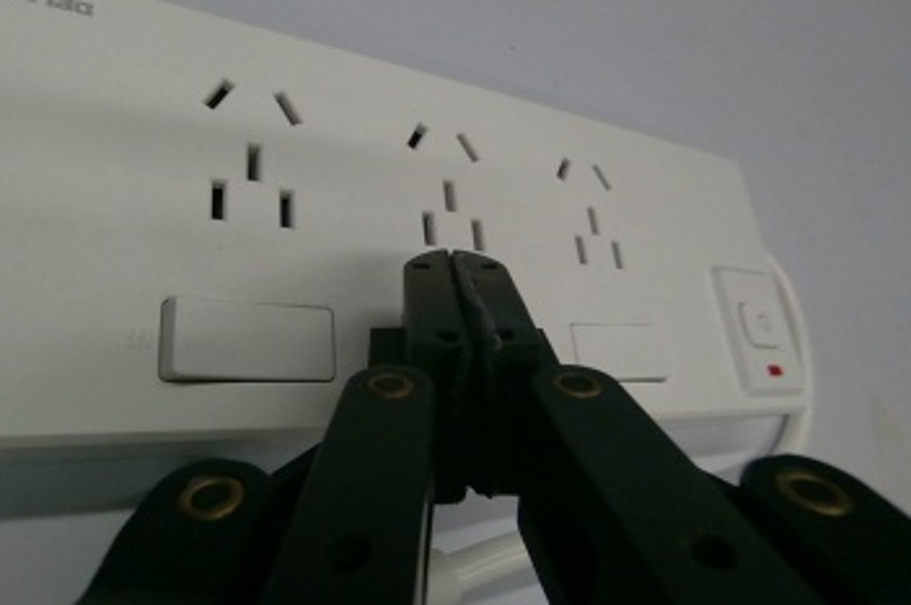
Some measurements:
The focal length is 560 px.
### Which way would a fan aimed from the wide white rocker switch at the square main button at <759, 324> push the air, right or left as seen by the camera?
Right.

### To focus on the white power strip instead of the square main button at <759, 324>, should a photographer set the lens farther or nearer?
Nearer.

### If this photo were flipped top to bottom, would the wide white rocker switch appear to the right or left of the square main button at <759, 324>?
Left.

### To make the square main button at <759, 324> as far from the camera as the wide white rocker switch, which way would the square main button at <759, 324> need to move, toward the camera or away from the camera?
Toward the camera.

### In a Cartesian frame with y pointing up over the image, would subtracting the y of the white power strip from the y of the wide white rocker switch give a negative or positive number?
Negative.

